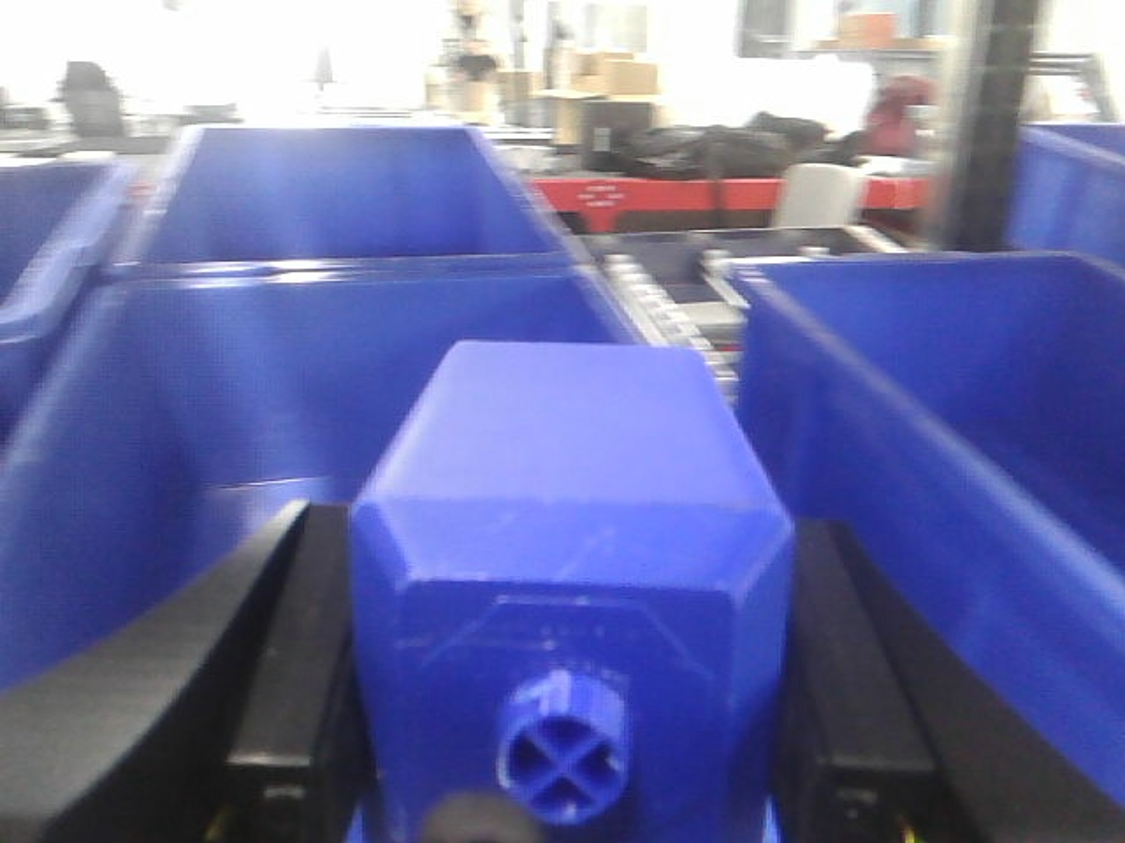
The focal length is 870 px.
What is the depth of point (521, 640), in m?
0.08
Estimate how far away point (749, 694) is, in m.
0.09
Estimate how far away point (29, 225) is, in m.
0.74
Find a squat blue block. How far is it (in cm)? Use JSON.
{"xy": [579, 439], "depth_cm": 9.9}
